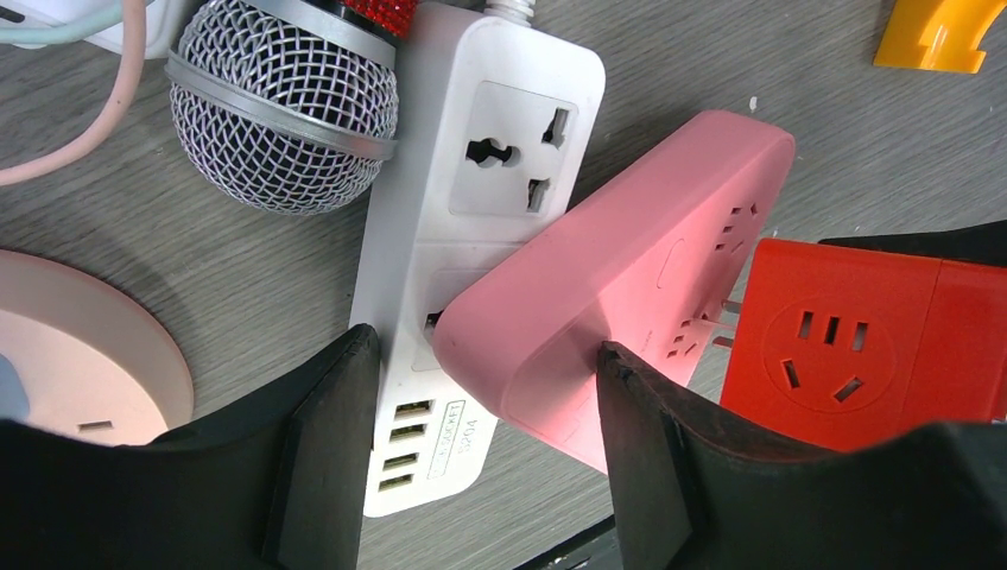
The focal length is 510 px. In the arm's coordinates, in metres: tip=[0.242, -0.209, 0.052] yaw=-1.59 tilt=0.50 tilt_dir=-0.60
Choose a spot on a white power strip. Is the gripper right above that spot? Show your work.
White power strip: pixel (501, 83)
Where the gripper would land: (492, 349)
Gap right in the picture ≈ 0.003 m
Gap up in the picture ≈ 0.072 m
Picture right, in the arm's axes = (cos(yaw), sin(yaw)) = (cos(-1.59), sin(-1.59)) = (-0.019, -1.000)
Picture up, in the arm's axes = (-sin(yaw), cos(yaw)) = (1.000, -0.019)
Move = gap right × picture right + gap up × picture up = 0.003 × (-0.019, -1.000) + 0.072 × (1.000, -0.019) = (0.072, -0.004) m
Target = tip + move = (0.242, -0.209) + (0.072, -0.004) = (0.314, -0.213) m
Distance to move = √(0.072² + (-0.004)²) = 0.072 m
Lined up (within 0.02 m)? 0.072 ≥ 0.02, so no
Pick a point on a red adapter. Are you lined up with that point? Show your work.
Red adapter: pixel (868, 353)
Where the gripper would land: (492, 349)
Gap right in the picture ≈ 0.087 m
Gap up in the picture ≈ 0.011 m
Picture right, in the arm's axes = (cos(yaw), sin(yaw)) = (cos(-1.59), sin(-1.59)) = (-0.019, -1.000)
Picture up, in the arm's axes = (-sin(yaw), cos(yaw)) = (1.000, -0.019)
Move = gap right × picture right + gap up × picture up = 0.087 × (-0.019, -1.000) + 0.011 × (1.000, -0.019) = (0.009, -0.087) m
Target = tip + move = (0.242, -0.209) + (0.009, -0.087) = (0.251, -0.296) m
Distance to move = √(0.009² + (-0.087)²) = 0.087 m
Lined up (within 0.02 m)? 0.087 ≥ 0.02, so no
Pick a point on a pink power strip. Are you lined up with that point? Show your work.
Pink power strip: pixel (624, 276)
Where the gripper would land: (492, 349)
Gap right in the picture ≈ 0.033 m
Gap up in the picture ≈ 0.024 m
Picture right, in the arm's axes = (cos(yaw), sin(yaw)) = (cos(-1.59), sin(-1.59)) = (-0.019, -1.000)
Picture up, in the arm's axes = (-sin(yaw), cos(yaw)) = (1.000, -0.019)
Move = gap right × picture right + gap up × picture up = 0.033 × (-0.019, -1.000) + 0.024 × (1.000, -0.019) = (0.023, -0.033) m
Target = tip + move = (0.242, -0.209) + (0.023, -0.033) = (0.265, -0.242) m
Distance to move = √(0.023² + (-0.033)²) = 0.040 m
Lined up (within 0.02 m)? 0.040 ≥ 0.02, so no
